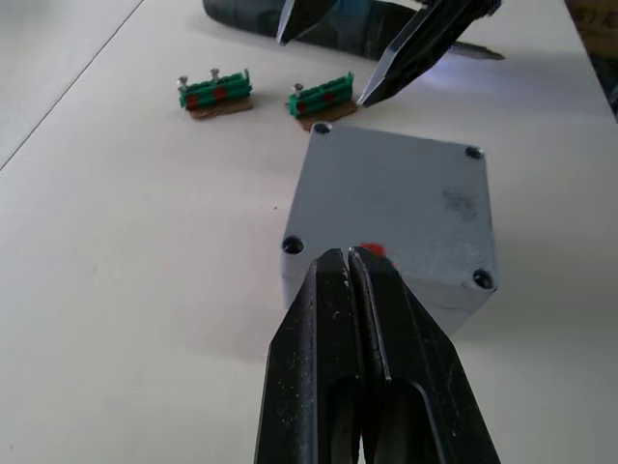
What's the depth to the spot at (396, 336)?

Around 63 mm.

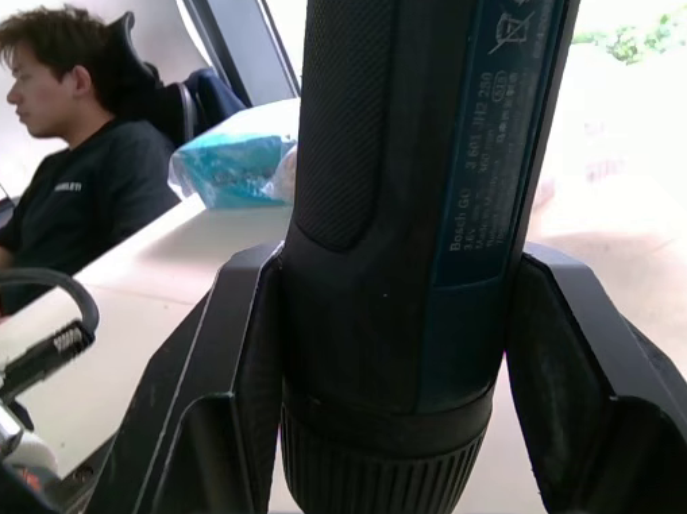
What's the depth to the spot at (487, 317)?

Around 76 mm.

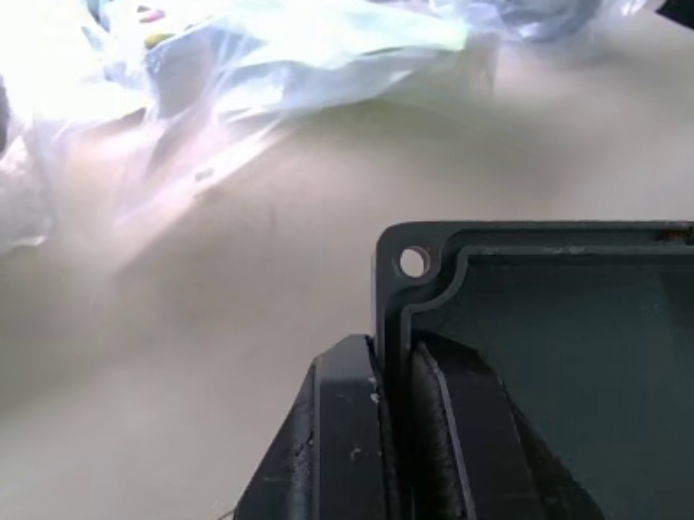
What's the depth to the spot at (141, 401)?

Around 272 mm.

